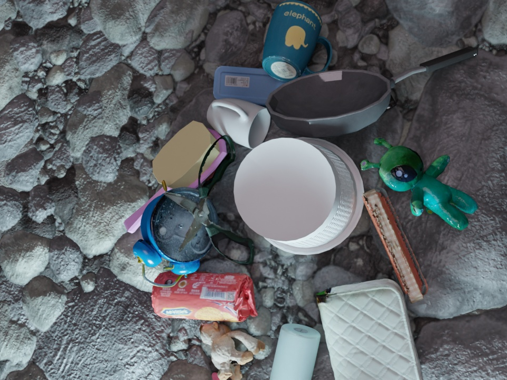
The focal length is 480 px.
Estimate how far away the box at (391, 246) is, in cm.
75.4
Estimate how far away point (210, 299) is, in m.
0.754
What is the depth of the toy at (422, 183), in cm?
75.5
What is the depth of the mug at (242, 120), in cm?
78.5
